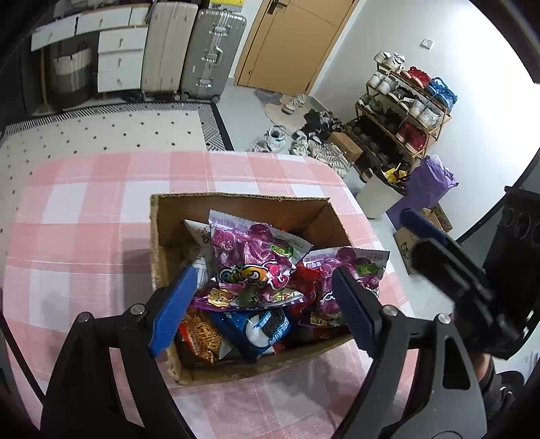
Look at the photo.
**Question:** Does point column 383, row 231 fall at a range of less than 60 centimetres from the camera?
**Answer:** No.

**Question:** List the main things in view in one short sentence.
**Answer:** A box of colourful wrapped packets sits on a pink checked surface, with a suitcase, a door, a shoe rack and white drawers behind it.

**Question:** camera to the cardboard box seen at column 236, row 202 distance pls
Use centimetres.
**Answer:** 23.3 centimetres.

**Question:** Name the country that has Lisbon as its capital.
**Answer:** Portugal

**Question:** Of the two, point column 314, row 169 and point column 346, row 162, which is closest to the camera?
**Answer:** Point column 314, row 169.

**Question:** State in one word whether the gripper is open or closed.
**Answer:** Open

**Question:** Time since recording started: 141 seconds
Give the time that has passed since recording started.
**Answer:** 141 seconds

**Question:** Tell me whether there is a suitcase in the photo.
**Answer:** Yes, there is.

